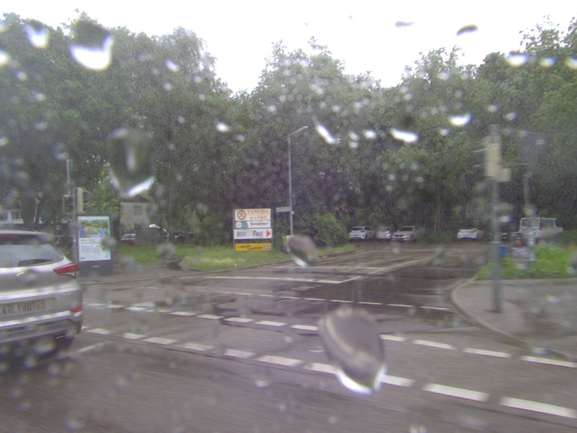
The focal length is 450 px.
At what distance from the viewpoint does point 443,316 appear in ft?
26.6

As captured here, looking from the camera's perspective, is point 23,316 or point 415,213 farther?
point 415,213

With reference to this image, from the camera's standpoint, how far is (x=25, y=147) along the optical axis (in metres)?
30.1

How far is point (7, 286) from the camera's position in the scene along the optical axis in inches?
173

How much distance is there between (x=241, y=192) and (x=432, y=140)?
1835 cm

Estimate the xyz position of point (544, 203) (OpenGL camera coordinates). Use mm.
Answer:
(26780, 1363, -46594)

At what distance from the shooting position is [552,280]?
1248 centimetres

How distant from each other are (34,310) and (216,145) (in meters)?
34.6

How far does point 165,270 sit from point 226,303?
965cm

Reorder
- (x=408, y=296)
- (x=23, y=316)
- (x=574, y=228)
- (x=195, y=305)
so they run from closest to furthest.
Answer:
(x=23, y=316)
(x=195, y=305)
(x=408, y=296)
(x=574, y=228)

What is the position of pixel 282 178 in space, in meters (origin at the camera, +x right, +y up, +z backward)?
(-0.43, 2.67, -32.83)

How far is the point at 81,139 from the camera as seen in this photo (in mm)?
27742

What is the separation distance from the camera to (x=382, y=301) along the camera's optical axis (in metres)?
9.93

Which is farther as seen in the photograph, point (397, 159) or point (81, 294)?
point (397, 159)

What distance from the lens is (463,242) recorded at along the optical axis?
39.2 m

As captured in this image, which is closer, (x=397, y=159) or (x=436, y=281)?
(x=436, y=281)

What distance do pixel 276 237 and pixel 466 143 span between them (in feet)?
64.9

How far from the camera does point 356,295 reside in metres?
10.8

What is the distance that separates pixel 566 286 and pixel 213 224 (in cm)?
2839

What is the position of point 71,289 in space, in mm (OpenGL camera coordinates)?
(-2468, -801, -5084)

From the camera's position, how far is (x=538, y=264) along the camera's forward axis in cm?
1323

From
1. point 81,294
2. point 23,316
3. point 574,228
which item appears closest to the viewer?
point 23,316

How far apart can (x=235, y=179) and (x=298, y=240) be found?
8.90 m
